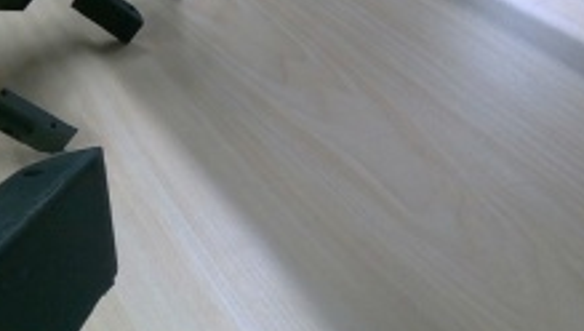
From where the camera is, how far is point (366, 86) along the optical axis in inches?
12.25

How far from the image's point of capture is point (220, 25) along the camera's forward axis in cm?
36.6

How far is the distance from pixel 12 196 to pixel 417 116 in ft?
0.78

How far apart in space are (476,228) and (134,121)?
0.18 m

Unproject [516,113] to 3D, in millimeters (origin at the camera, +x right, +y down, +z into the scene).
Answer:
(114, -26, 285)

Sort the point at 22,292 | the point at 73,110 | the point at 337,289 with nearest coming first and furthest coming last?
1. the point at 22,292
2. the point at 337,289
3. the point at 73,110

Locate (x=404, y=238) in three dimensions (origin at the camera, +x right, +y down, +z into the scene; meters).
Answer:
(0.048, 0.031, 0.244)

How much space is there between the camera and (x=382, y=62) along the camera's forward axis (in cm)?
32.4

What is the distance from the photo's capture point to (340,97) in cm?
30.8

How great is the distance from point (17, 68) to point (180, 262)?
18.8cm

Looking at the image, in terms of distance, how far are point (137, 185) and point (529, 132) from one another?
191 mm

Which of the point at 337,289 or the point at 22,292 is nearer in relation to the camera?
the point at 22,292

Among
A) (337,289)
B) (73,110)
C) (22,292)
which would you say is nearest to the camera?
(22,292)

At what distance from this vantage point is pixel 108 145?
0.999ft

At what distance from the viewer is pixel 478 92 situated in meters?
0.30

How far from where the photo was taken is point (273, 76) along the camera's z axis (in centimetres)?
32.6

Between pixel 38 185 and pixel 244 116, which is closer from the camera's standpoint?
pixel 38 185

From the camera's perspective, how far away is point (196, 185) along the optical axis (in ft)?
0.91

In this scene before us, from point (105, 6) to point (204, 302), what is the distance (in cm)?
20.4

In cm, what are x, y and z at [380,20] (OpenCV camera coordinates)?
(5.5, -9.0, 35.2)

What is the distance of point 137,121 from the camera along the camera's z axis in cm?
31.4

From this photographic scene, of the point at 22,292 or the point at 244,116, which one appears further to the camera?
the point at 244,116

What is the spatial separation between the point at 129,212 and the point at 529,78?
8.45 inches
